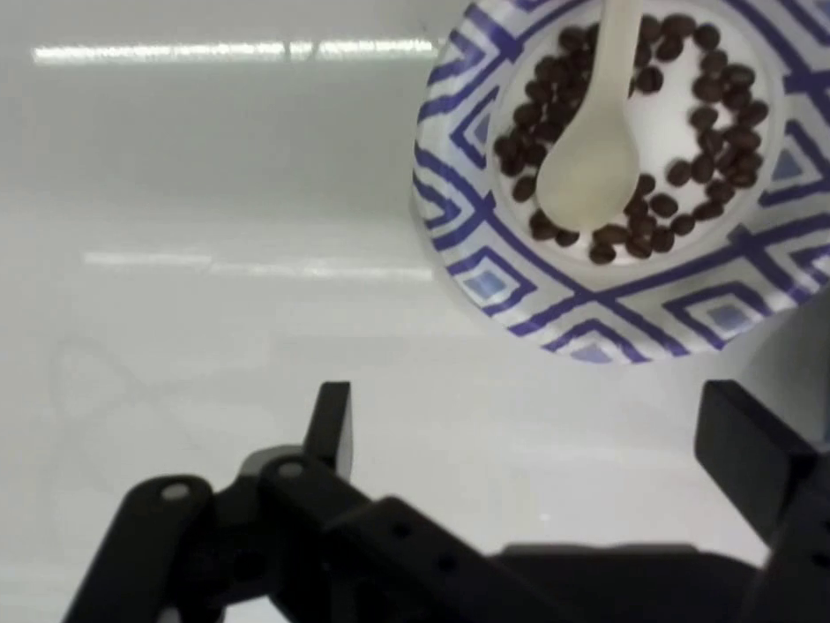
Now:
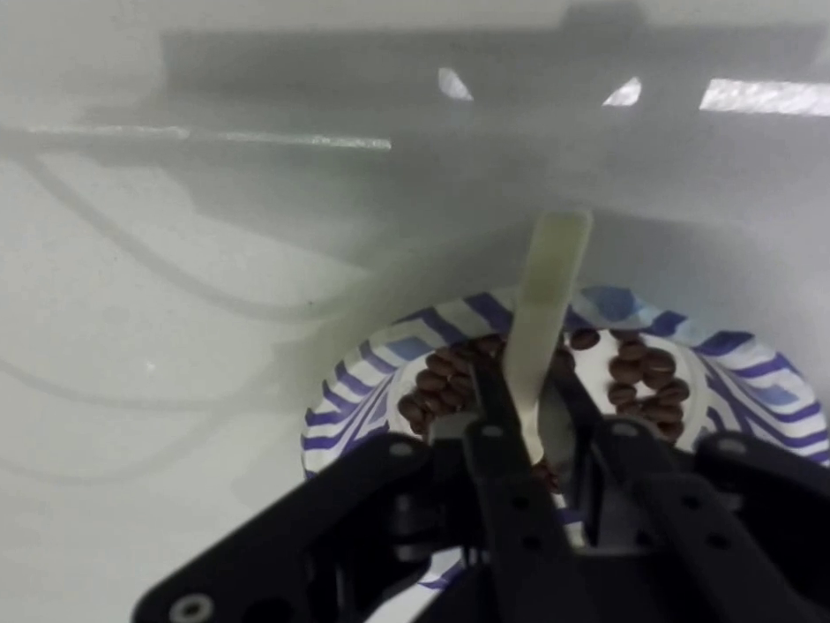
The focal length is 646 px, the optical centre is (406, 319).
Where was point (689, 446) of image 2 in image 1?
[773, 171]
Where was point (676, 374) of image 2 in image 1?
[755, 93]
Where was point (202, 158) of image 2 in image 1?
out of view
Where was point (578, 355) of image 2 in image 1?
[661, 69]
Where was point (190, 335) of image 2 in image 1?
[314, 82]
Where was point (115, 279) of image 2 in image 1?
[258, 20]
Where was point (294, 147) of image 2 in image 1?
out of view
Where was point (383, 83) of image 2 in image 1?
out of view
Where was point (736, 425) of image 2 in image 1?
[817, 107]
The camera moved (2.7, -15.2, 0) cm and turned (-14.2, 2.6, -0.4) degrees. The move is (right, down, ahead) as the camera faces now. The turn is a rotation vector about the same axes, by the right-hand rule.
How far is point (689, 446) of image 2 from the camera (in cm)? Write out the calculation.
Same point in image 1: (773, 171)
Lens distortion: small
Without the rotation = (773, 171) rotated by (14.2, -2.6, 0.4) degrees = (768, -2)
Shift in y = -2 - 446 = -448 px
Pixels from centre = -2 - 319 = -321 px
Depth = (focal length * move down - pixels from centre * move ahead) / shift = (646 * (-15.2) - (-321) * 0) / (-448) = (-9819.2 - 0) / (-448) = -9819.2 / (-448) = 21.9 cm
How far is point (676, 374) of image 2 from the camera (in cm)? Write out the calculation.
Same point in image 1: (755, 93)
Lens distortion: small
Without the rotation = (755, 93) rotated by (14.2, -2.6, 0.4) degrees = (762, -97)
Shift in y = -97 - 374 = -471 px
Pixels from centre = -97 - 319 = -416 px
Depth = (focal length * move down - pixels from centre * move ahead) / shift = (646 * (-15.2) - (-416) * 0) / (-471) = (-9819.2 - 0) / (-471) = -9819.2 / (-471) = 20.8 cm
